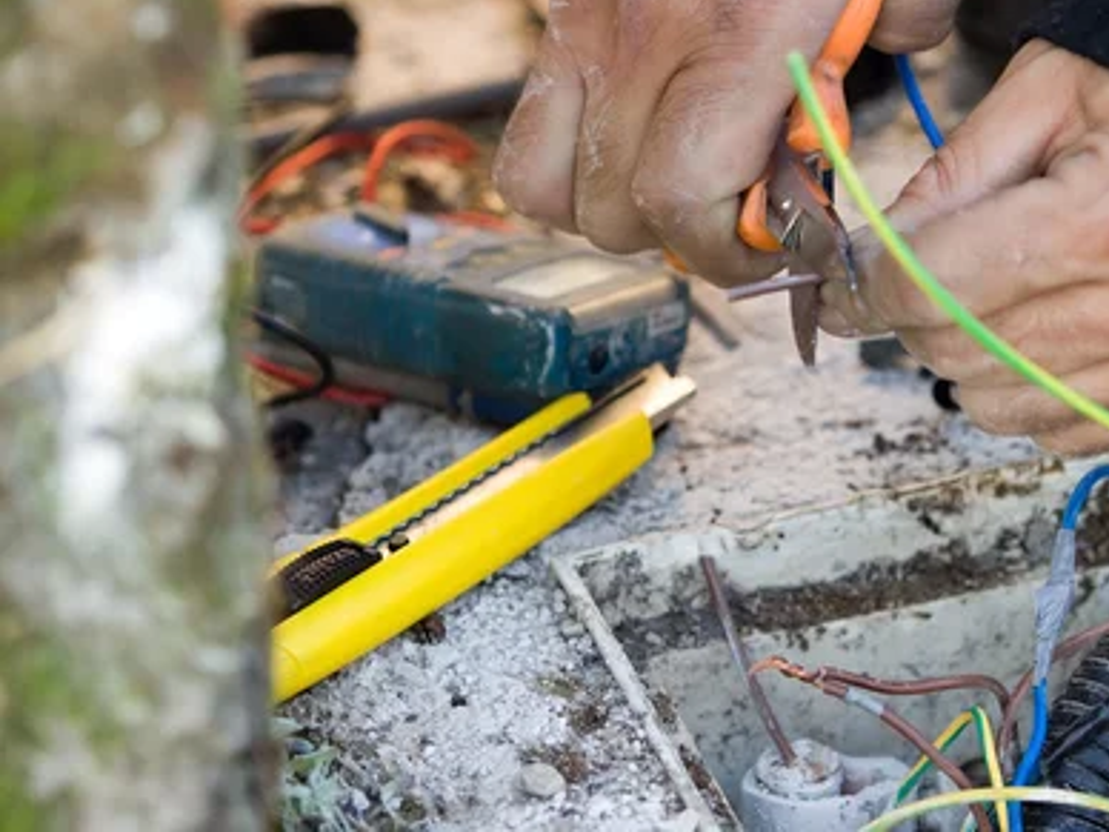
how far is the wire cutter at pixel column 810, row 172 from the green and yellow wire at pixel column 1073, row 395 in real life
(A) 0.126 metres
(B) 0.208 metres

(A)

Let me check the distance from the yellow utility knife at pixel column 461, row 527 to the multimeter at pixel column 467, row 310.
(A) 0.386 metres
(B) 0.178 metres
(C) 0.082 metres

(C)

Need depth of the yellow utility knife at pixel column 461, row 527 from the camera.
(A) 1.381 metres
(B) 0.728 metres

(B)

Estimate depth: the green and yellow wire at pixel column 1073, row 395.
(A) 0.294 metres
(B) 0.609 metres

(B)

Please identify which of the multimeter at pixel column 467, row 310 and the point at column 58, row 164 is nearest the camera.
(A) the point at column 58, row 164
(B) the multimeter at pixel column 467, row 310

(A)

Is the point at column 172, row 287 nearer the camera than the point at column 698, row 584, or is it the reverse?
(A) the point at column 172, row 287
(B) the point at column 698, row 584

(A)

